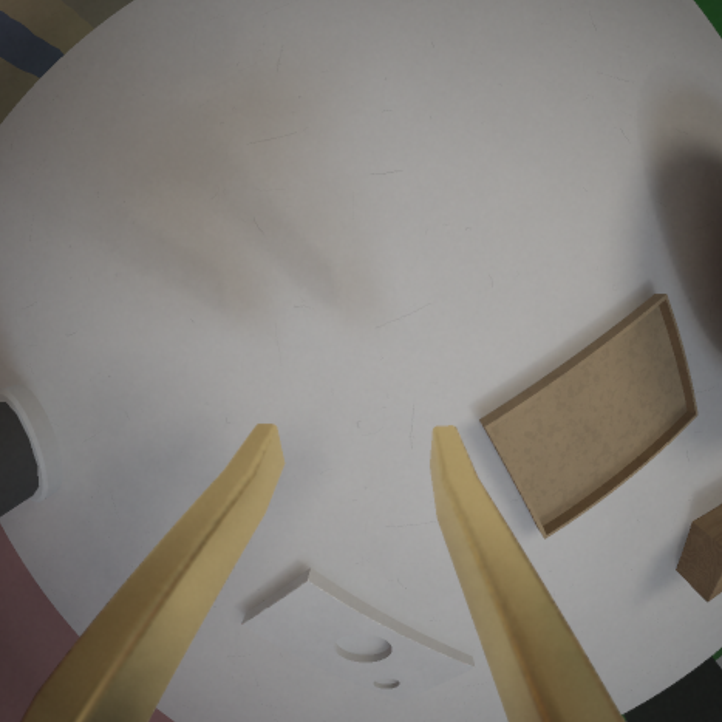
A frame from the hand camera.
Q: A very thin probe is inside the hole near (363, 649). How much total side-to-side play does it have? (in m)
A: 0.038
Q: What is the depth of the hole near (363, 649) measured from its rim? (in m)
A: 0.007
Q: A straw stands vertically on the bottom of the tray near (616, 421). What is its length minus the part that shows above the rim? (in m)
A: 0.008
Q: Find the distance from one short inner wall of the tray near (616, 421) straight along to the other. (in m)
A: 0.117
